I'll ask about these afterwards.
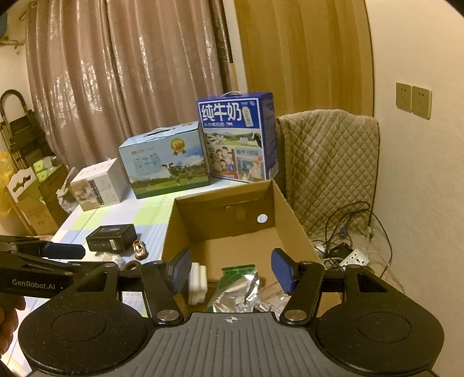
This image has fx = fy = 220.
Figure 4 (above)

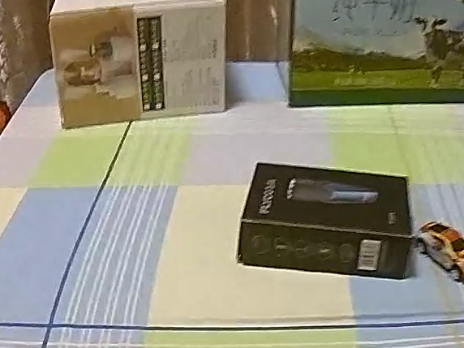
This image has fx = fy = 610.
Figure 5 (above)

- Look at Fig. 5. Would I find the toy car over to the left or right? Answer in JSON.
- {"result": "right"}
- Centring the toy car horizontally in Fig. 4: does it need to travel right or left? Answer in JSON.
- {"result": "right"}
